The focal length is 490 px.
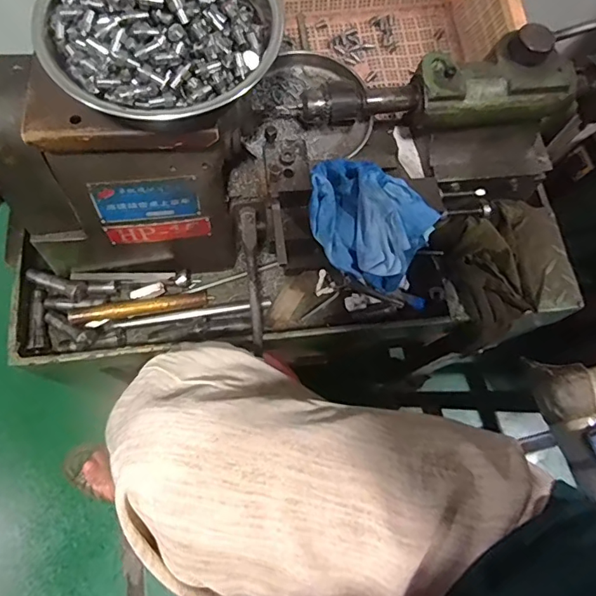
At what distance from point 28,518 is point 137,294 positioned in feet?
2.709

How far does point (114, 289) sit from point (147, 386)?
259 mm

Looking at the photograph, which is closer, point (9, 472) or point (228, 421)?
point (228, 421)

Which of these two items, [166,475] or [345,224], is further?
[345,224]

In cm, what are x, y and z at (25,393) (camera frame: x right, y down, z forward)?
(-71.7, 24.9, 128.1)

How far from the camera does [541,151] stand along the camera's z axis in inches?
22.29

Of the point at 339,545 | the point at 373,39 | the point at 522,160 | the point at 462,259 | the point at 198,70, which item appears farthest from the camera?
the point at 373,39

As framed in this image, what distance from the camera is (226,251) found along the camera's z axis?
61.0 cm

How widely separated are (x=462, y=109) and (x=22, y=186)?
1.351ft

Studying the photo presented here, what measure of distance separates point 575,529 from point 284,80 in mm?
473

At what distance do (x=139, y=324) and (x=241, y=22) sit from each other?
1.261 ft

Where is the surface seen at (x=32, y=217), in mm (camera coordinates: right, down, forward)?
(-268, -81, 477)

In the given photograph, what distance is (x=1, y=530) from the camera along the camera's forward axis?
1.129 meters

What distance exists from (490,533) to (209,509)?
20.3 centimetres

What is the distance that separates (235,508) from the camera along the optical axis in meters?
0.337

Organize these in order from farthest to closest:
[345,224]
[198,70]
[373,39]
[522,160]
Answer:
1. [373,39]
2. [522,160]
3. [345,224]
4. [198,70]

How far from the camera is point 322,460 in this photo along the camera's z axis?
1.194ft

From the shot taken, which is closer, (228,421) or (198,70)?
(198,70)

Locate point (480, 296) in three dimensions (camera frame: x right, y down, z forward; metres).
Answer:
(0.220, -0.004, 0.612)

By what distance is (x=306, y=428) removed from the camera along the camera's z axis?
0.375 m

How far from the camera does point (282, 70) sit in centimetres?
52.6

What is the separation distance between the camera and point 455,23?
0.725 meters

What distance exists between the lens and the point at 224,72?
32.9 cm
